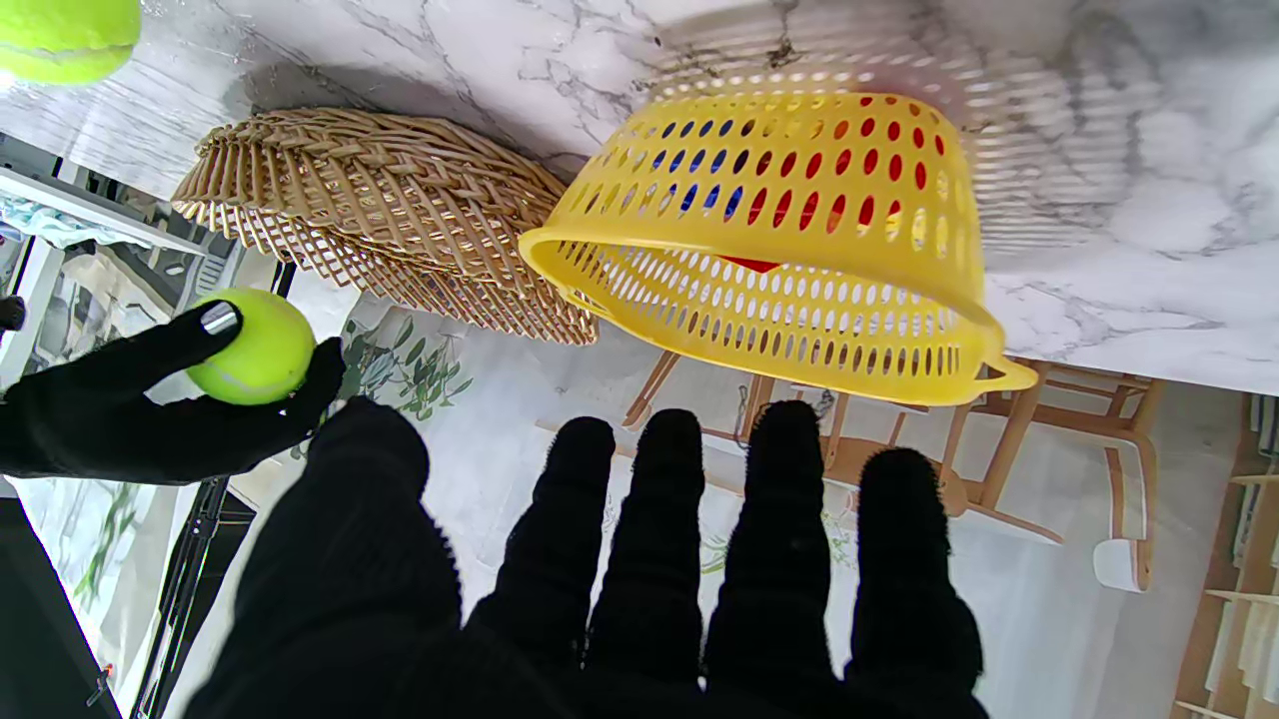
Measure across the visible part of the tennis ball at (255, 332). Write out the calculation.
True size ≈ 5.9 cm
Edges: (241, 404), (264, 292)
Size in the image = sqrt((264 - 241)^2 + (404 - 292)^2) = 114 px
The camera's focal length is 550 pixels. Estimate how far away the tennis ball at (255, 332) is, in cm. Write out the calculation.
Distance from the camera = focal length * true size / size in the image = 550 * 5.9 / 114 = 28.5 cm
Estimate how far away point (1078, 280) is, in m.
0.236
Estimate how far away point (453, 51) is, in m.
0.213
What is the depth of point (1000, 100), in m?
0.155
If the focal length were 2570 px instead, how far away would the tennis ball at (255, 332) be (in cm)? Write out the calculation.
Distance from the camera = focal length * true size / size in the image = 2570 * 5.9 / 114 = 133.0 cm
